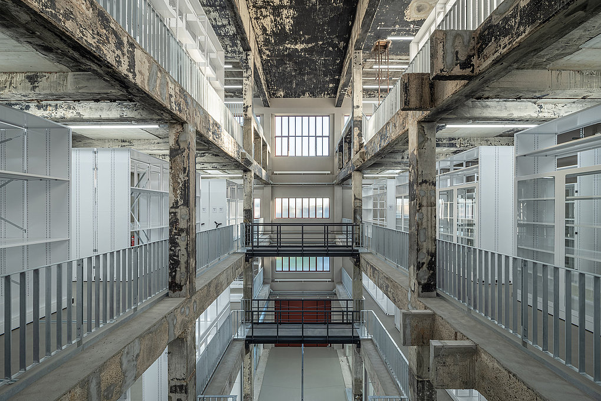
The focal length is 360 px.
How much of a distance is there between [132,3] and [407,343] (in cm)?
567

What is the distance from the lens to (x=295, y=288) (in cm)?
2242

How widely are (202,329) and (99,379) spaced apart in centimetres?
1053

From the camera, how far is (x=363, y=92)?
18484 millimetres

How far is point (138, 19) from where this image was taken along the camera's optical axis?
433 cm

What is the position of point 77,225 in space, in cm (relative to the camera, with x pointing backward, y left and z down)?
(-815, 508, 57)

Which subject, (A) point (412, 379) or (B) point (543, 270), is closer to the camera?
(B) point (543, 270)

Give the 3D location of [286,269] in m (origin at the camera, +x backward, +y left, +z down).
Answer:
(-22.75, 0.88, 4.37)

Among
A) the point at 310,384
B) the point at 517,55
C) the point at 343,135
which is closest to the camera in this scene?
the point at 517,55

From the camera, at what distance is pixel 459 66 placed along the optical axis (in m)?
3.76

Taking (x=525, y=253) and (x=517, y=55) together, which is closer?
(x=517, y=55)

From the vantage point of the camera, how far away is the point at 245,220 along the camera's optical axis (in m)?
12.9

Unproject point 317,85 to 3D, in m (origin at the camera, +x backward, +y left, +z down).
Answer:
(-19.70, -0.96, -6.35)

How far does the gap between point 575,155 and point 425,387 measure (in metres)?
8.57

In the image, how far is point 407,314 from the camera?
16.7ft

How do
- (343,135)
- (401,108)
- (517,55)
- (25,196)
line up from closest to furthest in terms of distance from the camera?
1. (517,55)
2. (401,108)
3. (25,196)
4. (343,135)

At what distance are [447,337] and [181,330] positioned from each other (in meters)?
3.86

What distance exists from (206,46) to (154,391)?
8.82 m

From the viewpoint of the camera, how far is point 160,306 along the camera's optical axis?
533 cm

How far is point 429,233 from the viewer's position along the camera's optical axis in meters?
5.92

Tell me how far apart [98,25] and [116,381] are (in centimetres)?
347

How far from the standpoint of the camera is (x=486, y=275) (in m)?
4.72

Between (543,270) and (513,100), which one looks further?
(513,100)
